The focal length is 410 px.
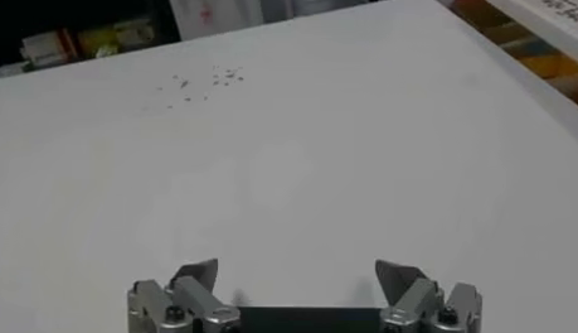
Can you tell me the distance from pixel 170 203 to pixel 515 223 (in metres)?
0.233

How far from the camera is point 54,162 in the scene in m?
0.386

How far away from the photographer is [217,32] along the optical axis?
146.4 centimetres

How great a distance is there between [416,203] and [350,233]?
4.9 cm

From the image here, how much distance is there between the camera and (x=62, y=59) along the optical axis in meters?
1.668

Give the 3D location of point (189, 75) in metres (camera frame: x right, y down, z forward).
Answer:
(-0.121, -0.110, 0.496)

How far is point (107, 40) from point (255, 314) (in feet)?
5.741

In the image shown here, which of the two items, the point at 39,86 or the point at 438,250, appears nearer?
the point at 438,250

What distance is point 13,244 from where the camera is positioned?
0.984 ft

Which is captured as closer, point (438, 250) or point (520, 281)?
point (520, 281)

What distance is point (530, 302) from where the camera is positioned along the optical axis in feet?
0.678

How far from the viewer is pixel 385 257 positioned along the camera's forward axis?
24.2 centimetres

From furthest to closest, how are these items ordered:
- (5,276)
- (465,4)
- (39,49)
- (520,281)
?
(465,4) > (39,49) > (5,276) > (520,281)

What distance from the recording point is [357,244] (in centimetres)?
25.3

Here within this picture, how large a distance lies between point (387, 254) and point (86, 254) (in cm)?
20.1

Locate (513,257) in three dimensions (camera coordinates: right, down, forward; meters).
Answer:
(0.123, 0.050, 0.229)

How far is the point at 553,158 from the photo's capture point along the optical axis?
0.933ft

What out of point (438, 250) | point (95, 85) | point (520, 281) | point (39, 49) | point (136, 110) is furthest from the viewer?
point (39, 49)

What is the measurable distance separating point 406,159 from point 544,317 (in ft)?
0.453

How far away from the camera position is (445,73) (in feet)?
1.310

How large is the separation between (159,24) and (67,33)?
0.394m

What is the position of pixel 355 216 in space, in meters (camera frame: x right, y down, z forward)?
(0.043, 0.033, 0.272)

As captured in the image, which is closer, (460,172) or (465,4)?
(460,172)
